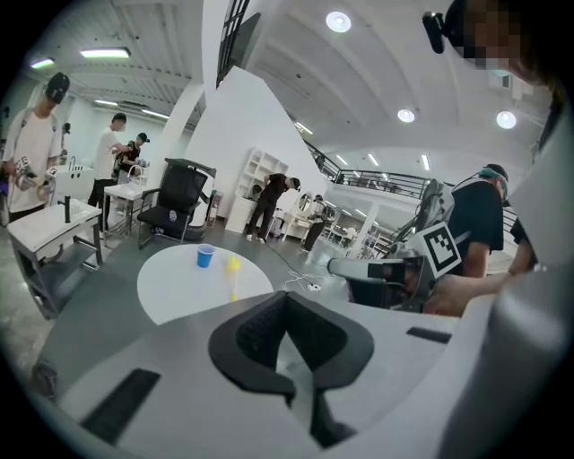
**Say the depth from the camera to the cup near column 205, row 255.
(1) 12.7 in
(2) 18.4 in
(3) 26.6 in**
(2)

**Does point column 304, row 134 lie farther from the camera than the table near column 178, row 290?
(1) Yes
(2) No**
(1)

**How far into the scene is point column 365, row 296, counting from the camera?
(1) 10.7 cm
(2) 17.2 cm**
(2)

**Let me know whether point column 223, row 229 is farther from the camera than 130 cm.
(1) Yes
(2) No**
(1)

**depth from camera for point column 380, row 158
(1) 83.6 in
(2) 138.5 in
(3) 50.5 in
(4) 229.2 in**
(4)

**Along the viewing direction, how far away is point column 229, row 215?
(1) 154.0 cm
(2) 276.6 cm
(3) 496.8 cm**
(2)

